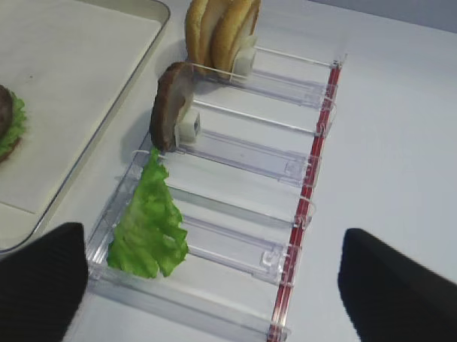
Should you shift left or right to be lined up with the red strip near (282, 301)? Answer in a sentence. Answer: I'm going with right.
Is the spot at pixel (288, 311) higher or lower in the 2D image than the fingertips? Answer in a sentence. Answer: The spot at pixel (288, 311) is lower in the 2D image.
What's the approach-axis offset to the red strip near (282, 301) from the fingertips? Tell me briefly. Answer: Something like 15.0 centimetres.
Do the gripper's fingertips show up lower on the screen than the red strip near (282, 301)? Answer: No.
